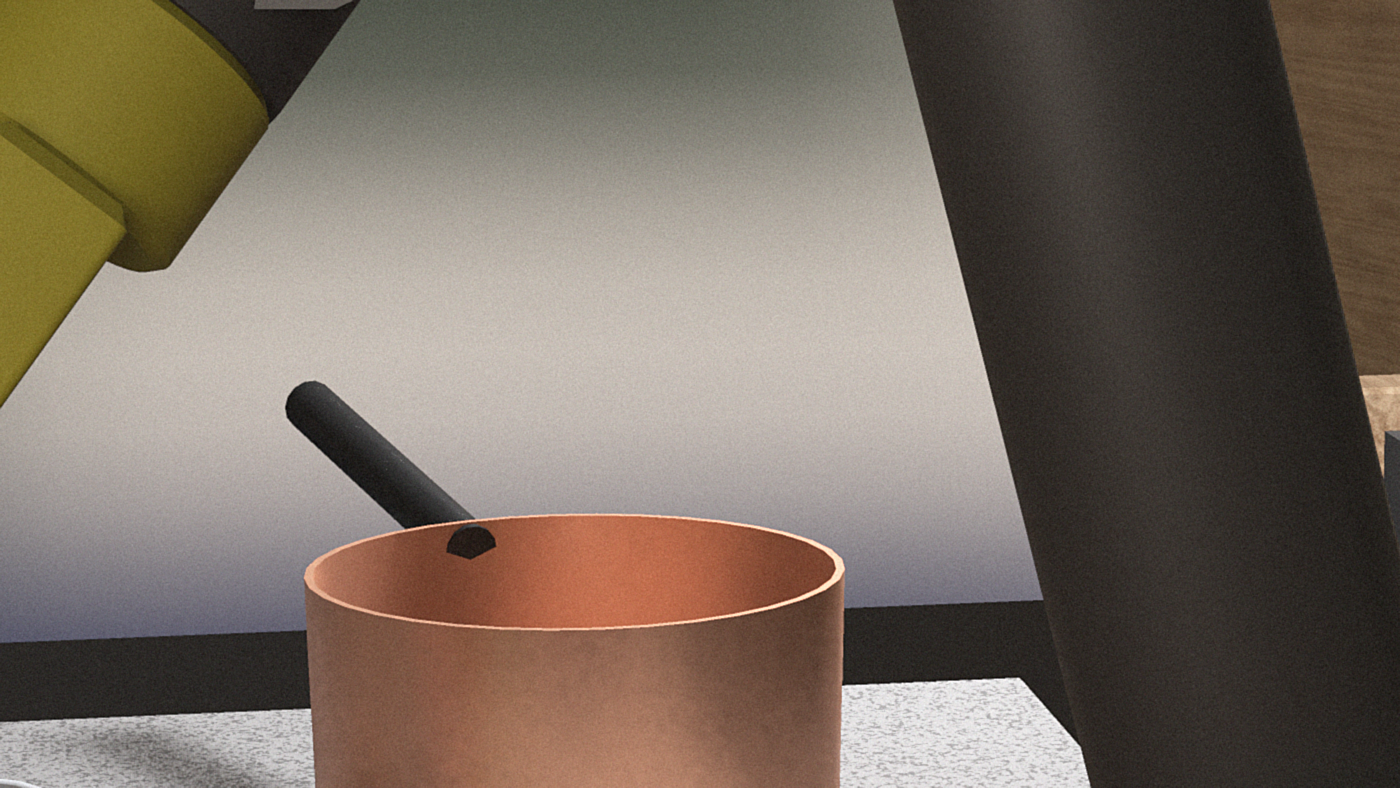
### Of pixel (x=303, y=711) and pixel (x=301, y=641), which one is farther from the camera?
Pixel (x=301, y=641)

### Quick one: depth of pixel (x=507, y=612) (metres)?
1.71 m

### Please report the distance between the lens and pixel (x=300, y=650). Give it in metres.
5.73 m

